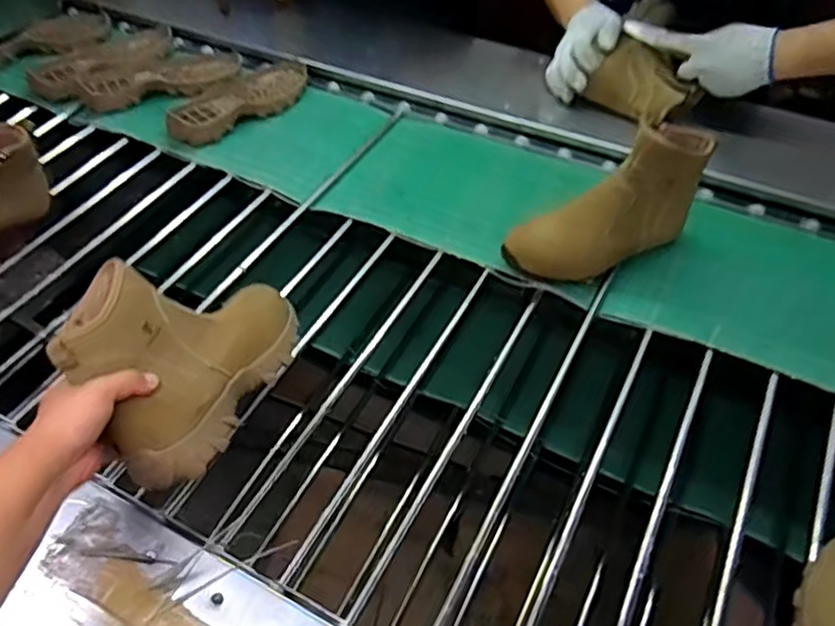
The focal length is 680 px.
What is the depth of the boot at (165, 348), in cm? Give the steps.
Opposite edges: (274, 288), (133, 482)
Real size ~ 24.0 cm
Size in pixels = sqrt((274 - 133)**2 + (482 - 288)**2) = 240 px
Distance from the camera = focal length * real size / size in pixels = 680 * 24.0 / 240 = 68.0 cm
